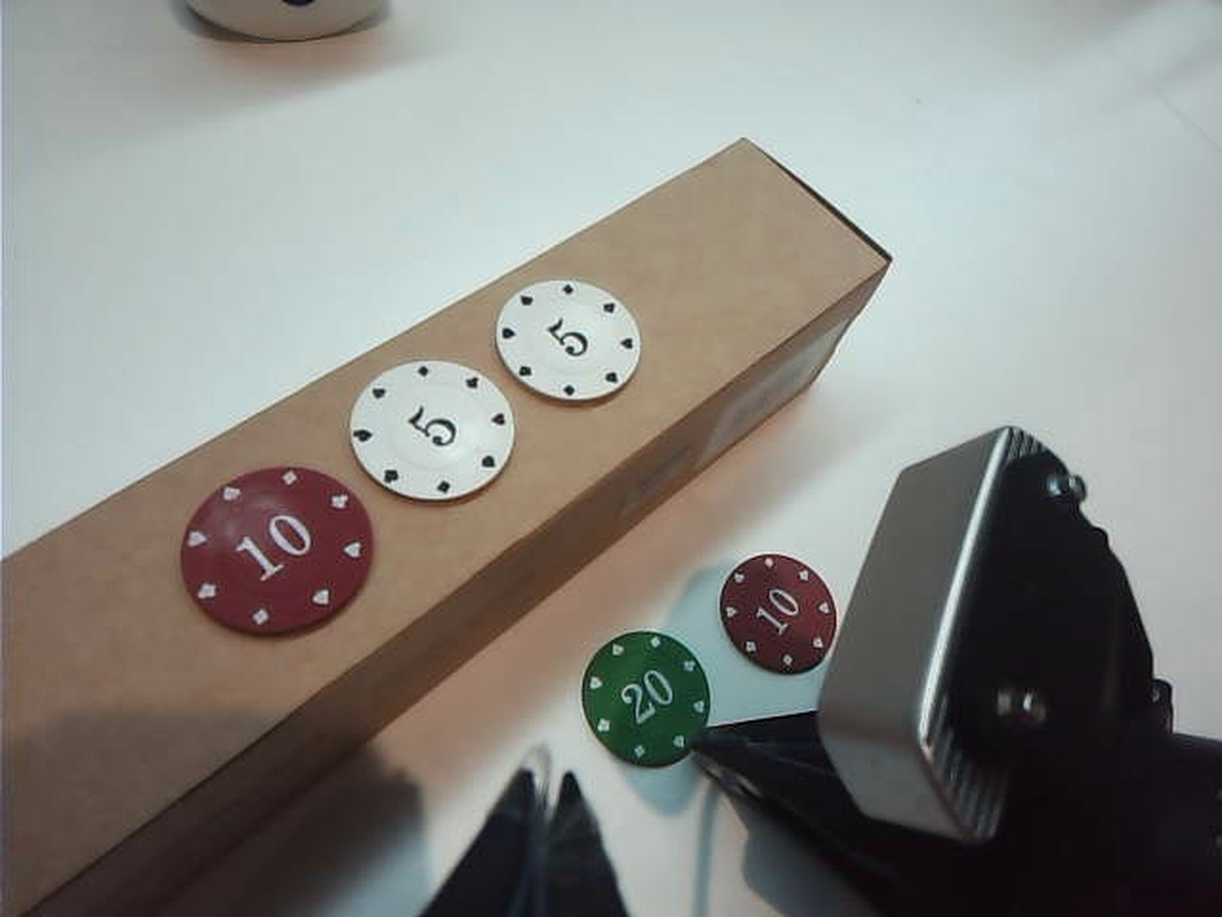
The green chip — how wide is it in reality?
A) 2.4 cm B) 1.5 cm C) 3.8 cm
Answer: C
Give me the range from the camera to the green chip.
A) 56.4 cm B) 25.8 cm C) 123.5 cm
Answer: B
